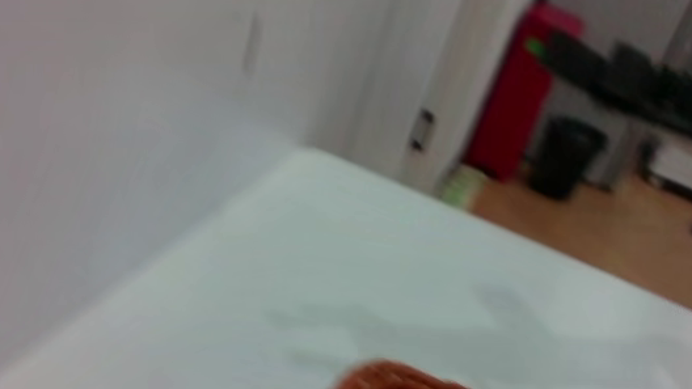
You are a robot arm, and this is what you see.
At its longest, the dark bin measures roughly 0.26 meters.
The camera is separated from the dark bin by 2.68 meters.
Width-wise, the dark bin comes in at 0.18 meters.
